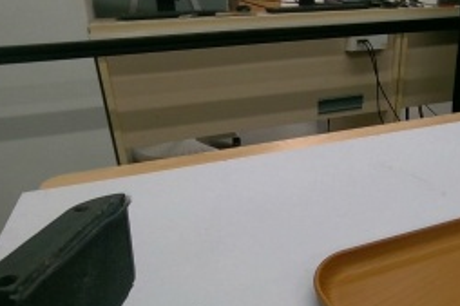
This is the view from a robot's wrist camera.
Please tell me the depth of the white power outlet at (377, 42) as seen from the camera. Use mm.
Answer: 1531 mm.
